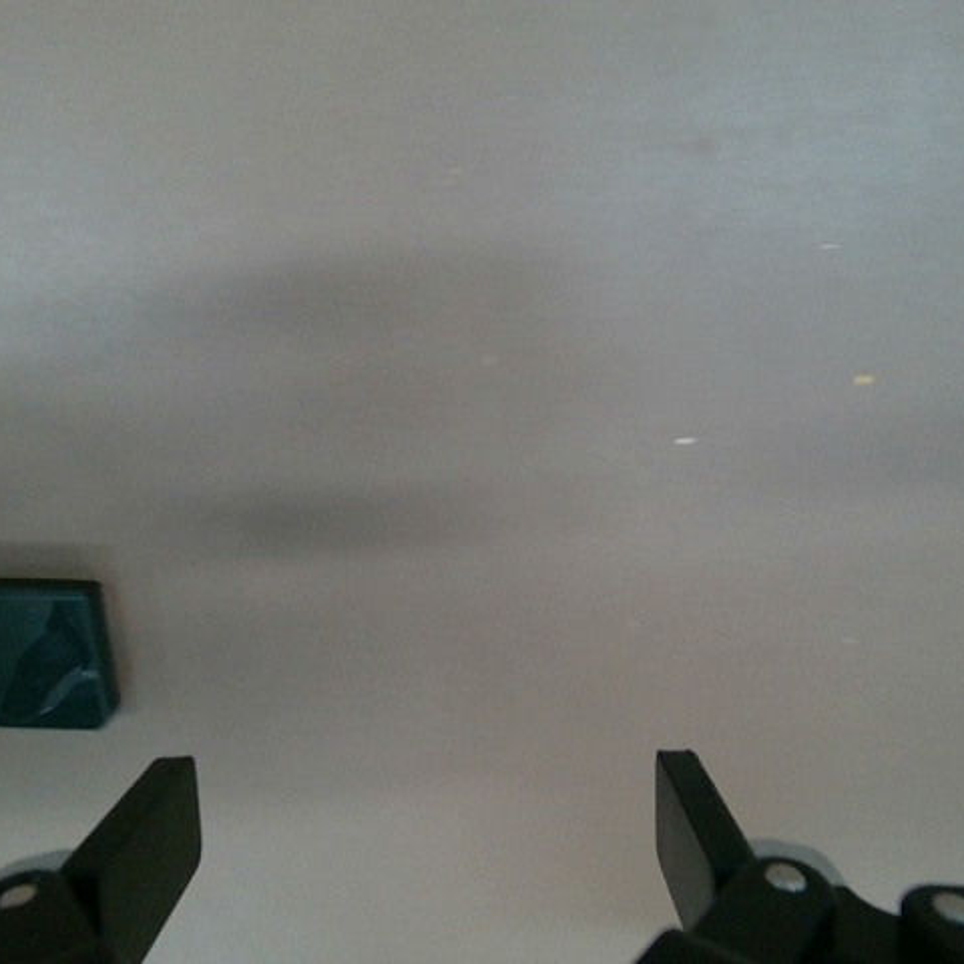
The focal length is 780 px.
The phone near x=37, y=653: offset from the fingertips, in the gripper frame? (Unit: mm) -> Left 217 mm, down 56 mm and forward 236 mm.
